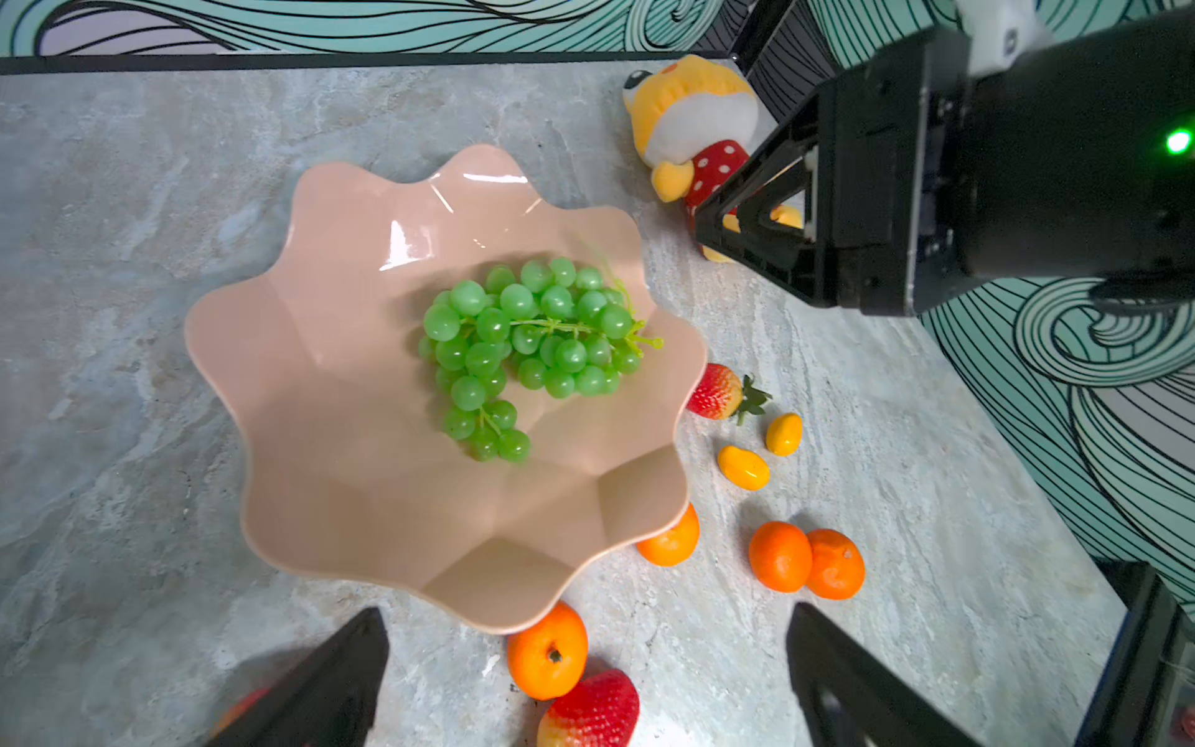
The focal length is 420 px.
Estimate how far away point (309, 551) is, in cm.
16.5
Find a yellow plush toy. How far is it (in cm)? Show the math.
Position in the image: (694, 104)
Endpoints: (643, 159), (759, 107)
Span in the image = sqrt((759 - 643)^2 + (159 - 107)^2) = 127 px
Actual span: about 10.9 cm
Distance from the camera = focal length * actual span / span in the image = 420 * 10.9 / 127 = 36.0 cm
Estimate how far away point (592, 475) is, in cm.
25.1
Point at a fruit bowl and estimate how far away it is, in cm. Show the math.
Position in the image: (367, 502)
Endpoints: (199, 301), (674, 445)
Span in the image = sqrt((674 - 199)^2 + (445 - 301)^2) = 496 px
Actual span: about 23.8 cm
Distance from the camera = focal length * actual span / span in the image = 420 * 23.8 / 496 = 20.2 cm
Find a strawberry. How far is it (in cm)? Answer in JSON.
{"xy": [591, 717], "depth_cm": 20.4}
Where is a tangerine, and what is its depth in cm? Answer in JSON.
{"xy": [549, 649], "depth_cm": 20.7}
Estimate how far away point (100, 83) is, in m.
0.270
